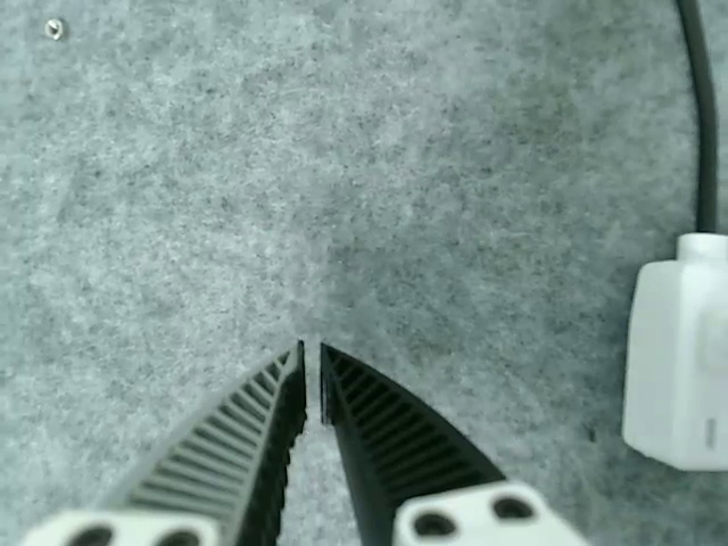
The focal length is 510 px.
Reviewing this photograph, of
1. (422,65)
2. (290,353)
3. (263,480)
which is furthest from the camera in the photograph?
(422,65)

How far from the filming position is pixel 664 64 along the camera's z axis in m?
0.135

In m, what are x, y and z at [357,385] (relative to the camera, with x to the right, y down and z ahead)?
(-0.001, 0.023, 0.109)

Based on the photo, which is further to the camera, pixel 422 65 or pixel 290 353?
pixel 422 65

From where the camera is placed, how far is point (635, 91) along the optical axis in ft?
0.447

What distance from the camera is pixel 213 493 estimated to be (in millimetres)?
79

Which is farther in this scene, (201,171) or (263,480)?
(201,171)

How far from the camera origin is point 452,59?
0.455 feet

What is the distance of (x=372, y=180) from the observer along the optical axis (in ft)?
0.461

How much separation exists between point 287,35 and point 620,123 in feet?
0.303

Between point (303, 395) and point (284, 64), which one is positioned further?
point (284, 64)

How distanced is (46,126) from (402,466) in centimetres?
13.5

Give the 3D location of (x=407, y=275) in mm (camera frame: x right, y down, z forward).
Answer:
(12, 0, 141)

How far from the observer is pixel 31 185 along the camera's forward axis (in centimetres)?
14.6

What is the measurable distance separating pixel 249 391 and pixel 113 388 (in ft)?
0.209

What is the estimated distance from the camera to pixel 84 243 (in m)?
0.145

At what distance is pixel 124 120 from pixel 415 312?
0.319ft

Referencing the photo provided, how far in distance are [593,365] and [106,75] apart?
15.6cm

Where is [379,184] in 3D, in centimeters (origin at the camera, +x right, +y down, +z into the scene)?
(0.5, -2.5, 14.1)

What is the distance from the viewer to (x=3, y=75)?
0.146 m

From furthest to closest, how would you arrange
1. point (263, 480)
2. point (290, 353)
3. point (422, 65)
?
1. point (422, 65)
2. point (290, 353)
3. point (263, 480)

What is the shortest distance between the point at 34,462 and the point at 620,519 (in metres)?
0.166

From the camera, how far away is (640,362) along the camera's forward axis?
0.412ft
